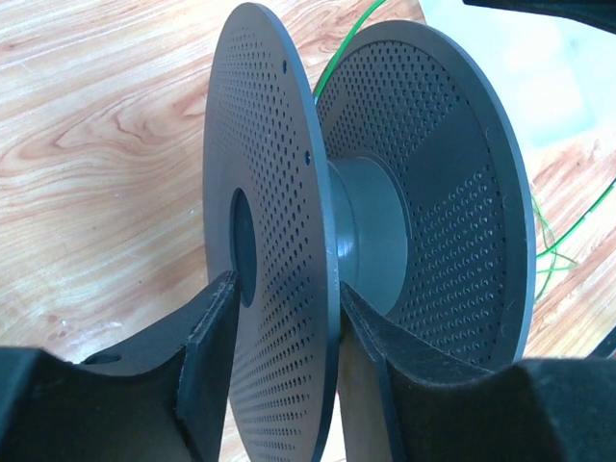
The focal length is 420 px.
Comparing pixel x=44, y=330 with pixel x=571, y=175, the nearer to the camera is pixel x=44, y=330.
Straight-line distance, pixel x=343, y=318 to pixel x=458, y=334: 6.3 cm.
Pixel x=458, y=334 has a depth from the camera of 15.0 cm.
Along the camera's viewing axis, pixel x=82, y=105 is 26.5 cm out.
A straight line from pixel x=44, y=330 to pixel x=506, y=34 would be 46.7 cm long.
